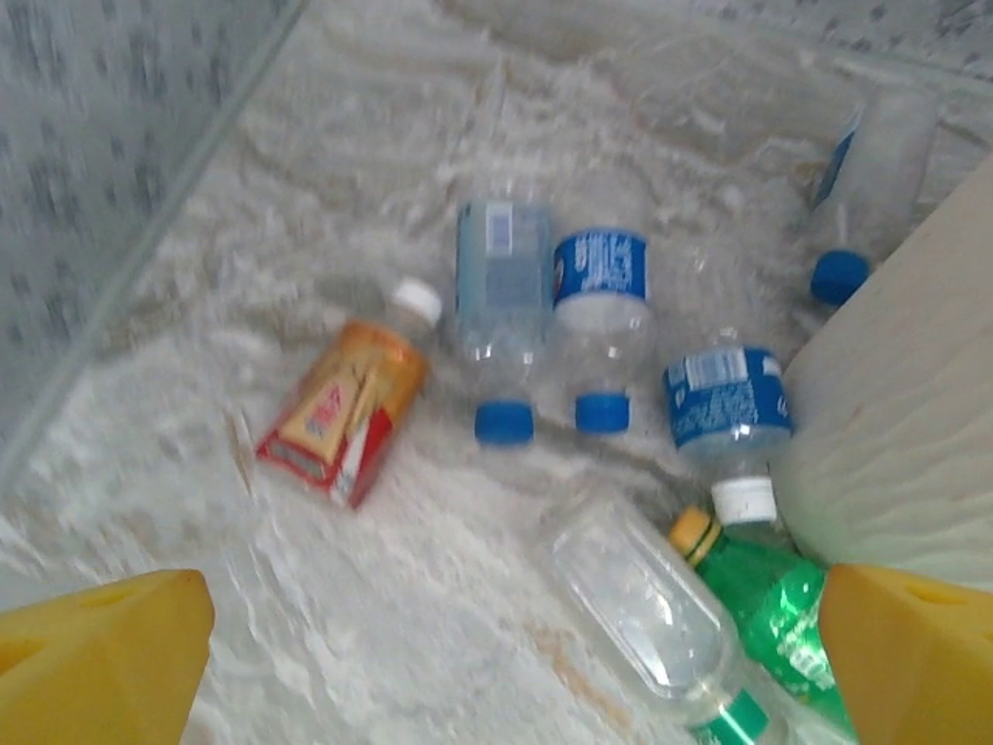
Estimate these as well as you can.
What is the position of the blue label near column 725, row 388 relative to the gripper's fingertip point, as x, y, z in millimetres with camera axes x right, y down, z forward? (114, -27, 223)
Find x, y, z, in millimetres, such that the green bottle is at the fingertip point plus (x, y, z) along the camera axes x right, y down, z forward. (125, 68, 195)
